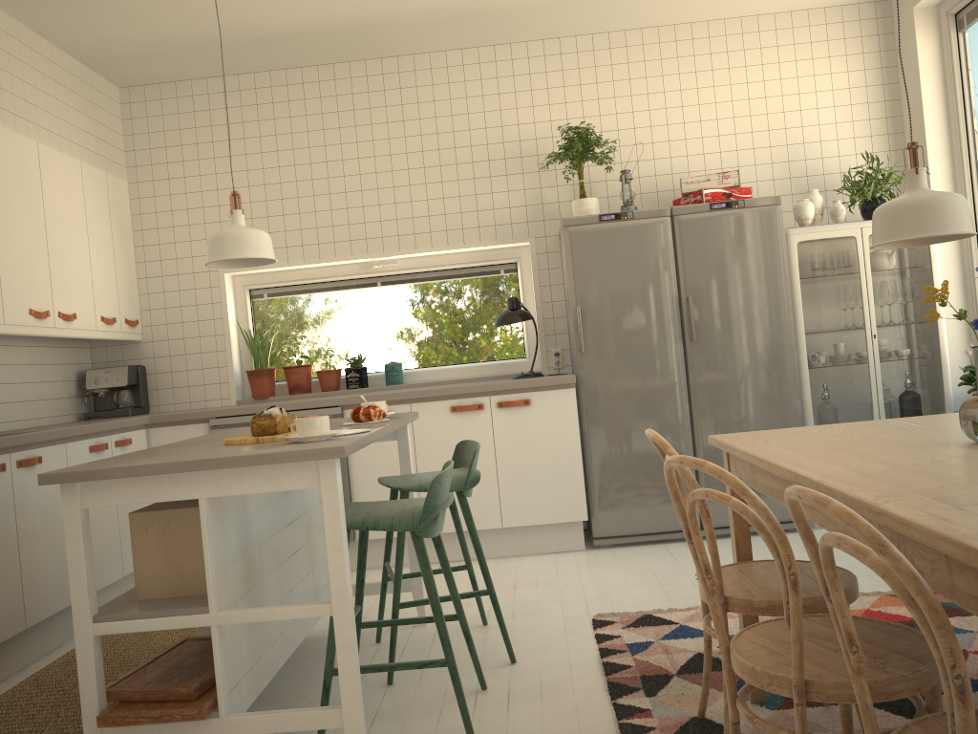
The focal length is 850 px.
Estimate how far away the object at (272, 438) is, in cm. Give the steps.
Edge pixels: (223, 441), (333, 434)
Actual size ≈ 34.5 cm
Size in the image = √((333 − 223)² + (441 − 434)²) = 110 px
Depth = focal length × actual size / size in the image = 850 × 34.5 / 110 = 266.6 cm
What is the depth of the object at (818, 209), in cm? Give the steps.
Edge pixels: (812, 188), (820, 224)
Actual size ≈ 19.8 cm
Size in the image = √((820 − 812)² + (224 − 188)²) = 37 px
Depth = focal length × actual size / size in the image = 850 × 19.8 / 37 = 454.9 cm
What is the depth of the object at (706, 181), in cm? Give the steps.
Edge pixels: (680, 185), (739, 177)
Actual size ≈ 32.6 cm
Size in the image = √((739 − 680)² + (185 − 177)²) = 60 px
Depth = focal length × actual size / size in the image = 850 × 32.6 / 60 = 461.8 cm
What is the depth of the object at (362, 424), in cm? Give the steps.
Edge pixels: (342, 423), (389, 422)
Actual size ≈ 16.6 cm
Size in the image = √((389 − 342)² + (423 − 422)²) = 47 px
Depth = focal length × actual size / size in the image = 850 × 16.6 / 47 = 300.2 cm
